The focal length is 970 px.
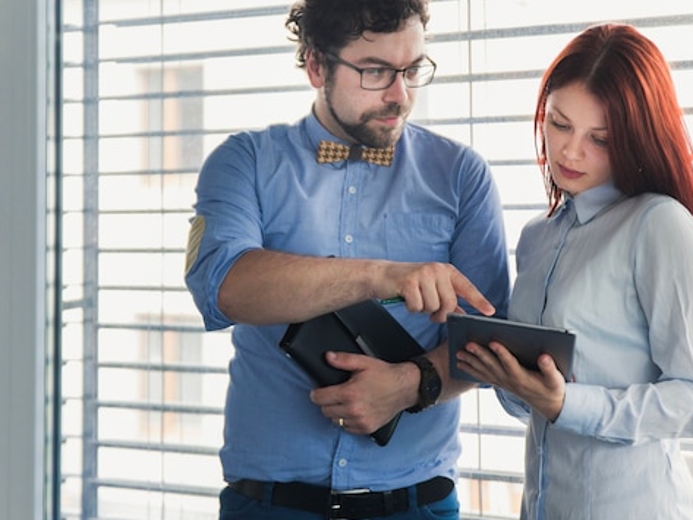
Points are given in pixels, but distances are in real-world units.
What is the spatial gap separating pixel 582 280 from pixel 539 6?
81 cm

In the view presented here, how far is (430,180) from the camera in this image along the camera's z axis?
2039 millimetres

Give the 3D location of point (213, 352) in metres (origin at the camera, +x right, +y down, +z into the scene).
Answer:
(-0.34, 0.24, 2.51)

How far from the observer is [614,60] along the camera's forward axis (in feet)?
5.53

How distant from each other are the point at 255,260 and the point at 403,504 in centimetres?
57

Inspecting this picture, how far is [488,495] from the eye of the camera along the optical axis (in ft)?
7.51

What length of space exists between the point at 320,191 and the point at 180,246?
24.5 inches

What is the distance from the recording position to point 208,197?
195 cm

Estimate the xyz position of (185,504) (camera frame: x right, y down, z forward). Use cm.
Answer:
(-42, 64, 253)

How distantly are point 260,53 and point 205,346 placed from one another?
762 mm

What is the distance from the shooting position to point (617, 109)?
5.47ft

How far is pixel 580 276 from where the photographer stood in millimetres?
1657

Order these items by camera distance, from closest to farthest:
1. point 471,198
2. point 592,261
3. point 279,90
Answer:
point 592,261, point 471,198, point 279,90

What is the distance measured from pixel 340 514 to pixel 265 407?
259mm

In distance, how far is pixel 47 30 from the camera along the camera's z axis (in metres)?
2.60

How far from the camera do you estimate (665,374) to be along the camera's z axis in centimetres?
157

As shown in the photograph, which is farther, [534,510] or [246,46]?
[246,46]

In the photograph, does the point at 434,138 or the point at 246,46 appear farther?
the point at 246,46

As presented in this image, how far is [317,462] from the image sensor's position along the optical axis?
191 centimetres

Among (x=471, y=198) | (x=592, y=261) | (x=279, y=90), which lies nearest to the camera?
(x=592, y=261)

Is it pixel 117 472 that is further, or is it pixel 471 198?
pixel 117 472

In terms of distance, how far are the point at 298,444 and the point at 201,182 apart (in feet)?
1.86

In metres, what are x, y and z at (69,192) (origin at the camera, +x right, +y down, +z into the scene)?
(-0.75, -0.18, 2.63)
